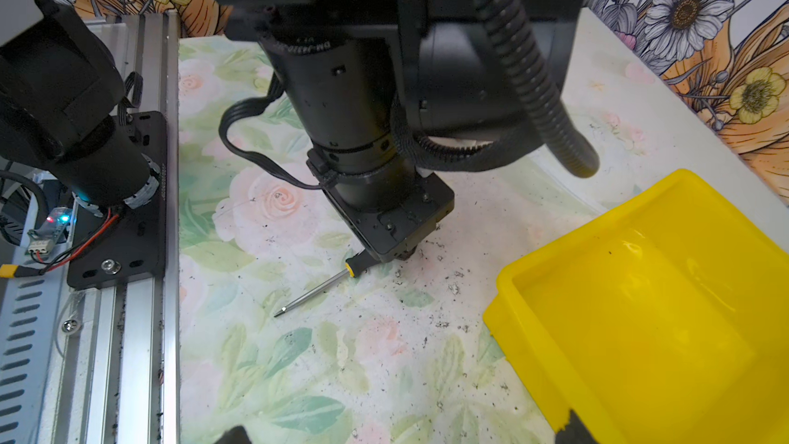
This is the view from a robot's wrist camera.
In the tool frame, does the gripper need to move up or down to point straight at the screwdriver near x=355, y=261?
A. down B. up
A.
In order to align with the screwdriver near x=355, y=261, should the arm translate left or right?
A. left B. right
A.
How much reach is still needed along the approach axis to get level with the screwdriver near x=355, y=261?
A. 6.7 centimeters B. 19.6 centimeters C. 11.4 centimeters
B.
